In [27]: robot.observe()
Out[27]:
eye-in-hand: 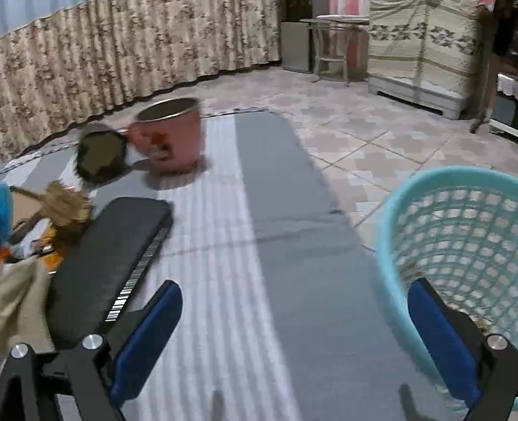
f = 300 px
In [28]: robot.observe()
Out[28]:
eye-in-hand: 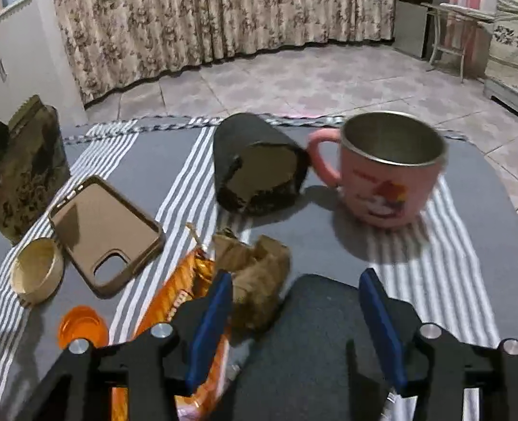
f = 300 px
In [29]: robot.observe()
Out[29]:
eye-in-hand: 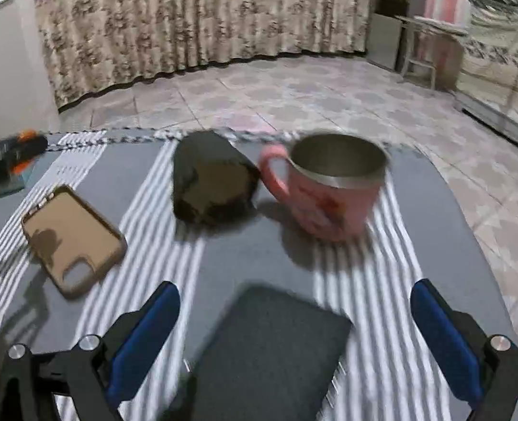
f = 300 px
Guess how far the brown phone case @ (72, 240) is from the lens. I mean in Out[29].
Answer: about 0.24 m
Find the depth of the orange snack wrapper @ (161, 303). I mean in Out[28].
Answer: about 0.17 m
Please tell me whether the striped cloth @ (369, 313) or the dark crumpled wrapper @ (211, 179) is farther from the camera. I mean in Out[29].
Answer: the dark crumpled wrapper
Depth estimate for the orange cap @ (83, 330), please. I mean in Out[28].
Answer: about 0.17 m
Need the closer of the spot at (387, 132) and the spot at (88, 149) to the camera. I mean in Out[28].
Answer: the spot at (387, 132)
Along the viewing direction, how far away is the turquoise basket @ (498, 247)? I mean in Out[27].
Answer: about 0.26 m
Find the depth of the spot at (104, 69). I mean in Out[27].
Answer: about 1.88 m
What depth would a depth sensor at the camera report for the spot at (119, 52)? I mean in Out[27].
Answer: about 1.90 m
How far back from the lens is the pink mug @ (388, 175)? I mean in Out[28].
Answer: about 0.17 m
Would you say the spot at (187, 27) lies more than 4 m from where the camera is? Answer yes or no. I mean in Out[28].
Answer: no
